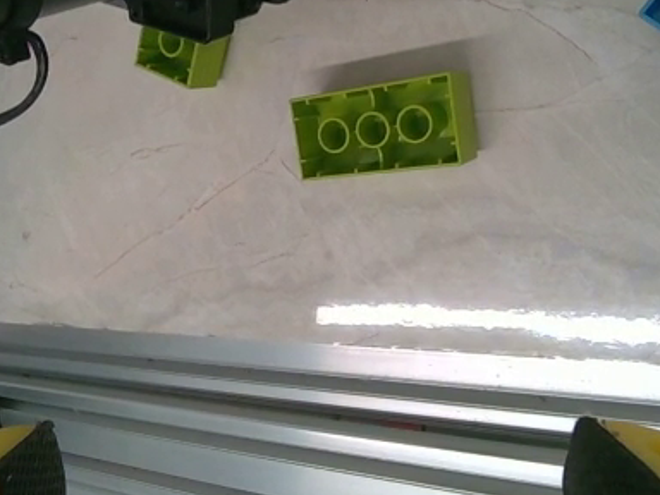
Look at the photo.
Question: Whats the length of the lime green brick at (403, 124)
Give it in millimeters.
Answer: Best guess, 65 mm.

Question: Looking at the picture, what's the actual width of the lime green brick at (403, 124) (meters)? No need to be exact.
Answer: Around 0.03 m, I'd say.

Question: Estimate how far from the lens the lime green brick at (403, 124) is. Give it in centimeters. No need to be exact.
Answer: It's about 24 cm away.

